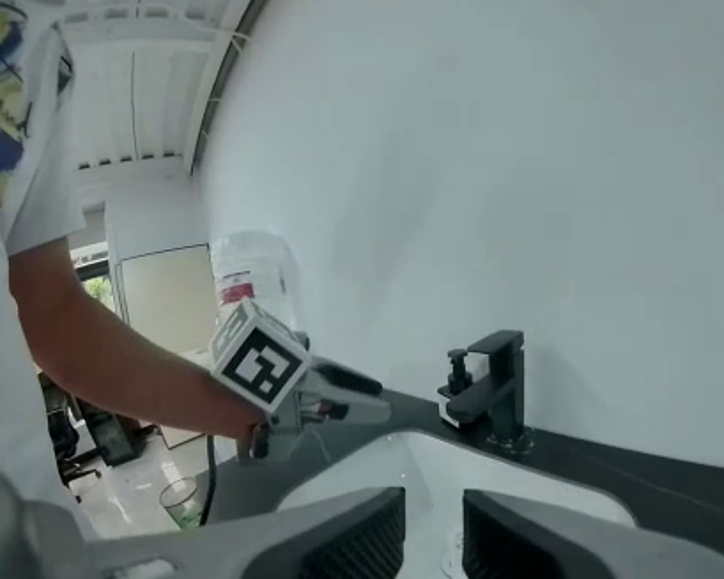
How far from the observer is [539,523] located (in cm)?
4.7

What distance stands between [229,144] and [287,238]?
1.17 meters

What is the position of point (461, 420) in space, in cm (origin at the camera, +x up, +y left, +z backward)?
(-14.8, -10.9, -26.2)

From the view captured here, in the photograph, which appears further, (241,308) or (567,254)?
(567,254)

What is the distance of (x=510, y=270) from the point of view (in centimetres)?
37.3

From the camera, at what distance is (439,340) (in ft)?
1.64

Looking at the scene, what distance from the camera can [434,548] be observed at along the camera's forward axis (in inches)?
11.12

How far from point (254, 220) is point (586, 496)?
151.0cm

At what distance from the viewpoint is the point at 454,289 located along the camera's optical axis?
0.46 metres

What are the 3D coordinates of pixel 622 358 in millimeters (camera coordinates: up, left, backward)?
(-74, -335, -235)

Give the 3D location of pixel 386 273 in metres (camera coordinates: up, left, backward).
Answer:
(0.036, -0.054, -0.603)

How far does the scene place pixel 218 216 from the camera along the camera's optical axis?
82.22 inches

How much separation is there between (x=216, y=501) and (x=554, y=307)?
0.60 meters

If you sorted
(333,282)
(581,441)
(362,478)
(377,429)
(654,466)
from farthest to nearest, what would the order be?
(333,282) > (377,429) > (362,478) > (581,441) > (654,466)

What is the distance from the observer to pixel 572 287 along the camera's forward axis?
11.61 inches

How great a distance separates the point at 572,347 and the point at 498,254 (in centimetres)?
18.5

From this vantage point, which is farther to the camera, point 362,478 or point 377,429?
point 377,429

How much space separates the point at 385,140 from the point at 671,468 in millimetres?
763

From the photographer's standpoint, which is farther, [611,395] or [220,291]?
[220,291]

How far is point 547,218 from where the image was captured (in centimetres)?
31.9

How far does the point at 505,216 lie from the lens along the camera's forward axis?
37.3 cm

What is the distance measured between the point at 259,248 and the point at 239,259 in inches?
3.12

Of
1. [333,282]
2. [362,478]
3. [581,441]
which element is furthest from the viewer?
[333,282]
